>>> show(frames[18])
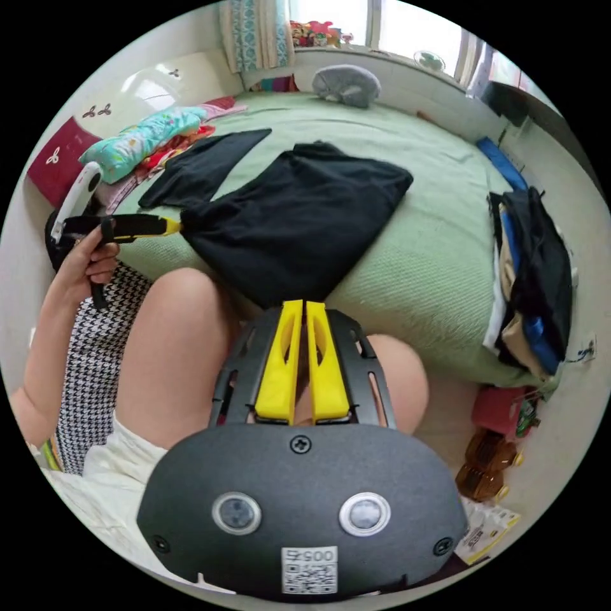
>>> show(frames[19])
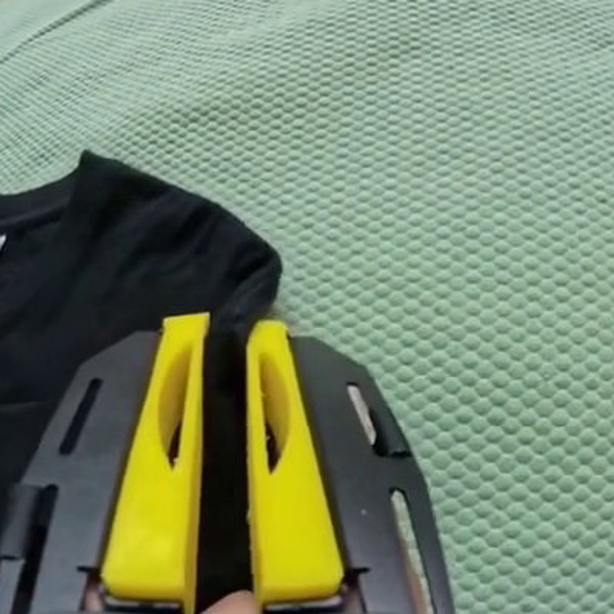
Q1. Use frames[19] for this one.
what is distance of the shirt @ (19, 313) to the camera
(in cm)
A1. 22 centimeters.

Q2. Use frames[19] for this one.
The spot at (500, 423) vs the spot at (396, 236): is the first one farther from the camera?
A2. No.

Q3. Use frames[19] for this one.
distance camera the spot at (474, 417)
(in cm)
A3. 16 centimeters.

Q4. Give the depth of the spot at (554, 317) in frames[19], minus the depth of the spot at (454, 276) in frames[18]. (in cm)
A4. -6 centimeters.

